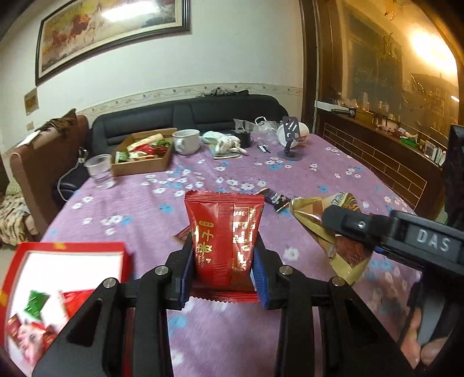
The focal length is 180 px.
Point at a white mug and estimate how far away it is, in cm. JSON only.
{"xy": [187, 141], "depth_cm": 52.0}
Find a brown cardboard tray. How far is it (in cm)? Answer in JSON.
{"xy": [142, 152], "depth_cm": 54.6}
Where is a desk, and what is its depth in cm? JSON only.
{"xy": [333, 174], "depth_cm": 42.2}
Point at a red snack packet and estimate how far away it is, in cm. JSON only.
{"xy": [225, 246], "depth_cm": 10.1}
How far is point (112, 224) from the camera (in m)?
0.285
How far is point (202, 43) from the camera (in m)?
1.267
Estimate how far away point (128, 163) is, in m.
0.436
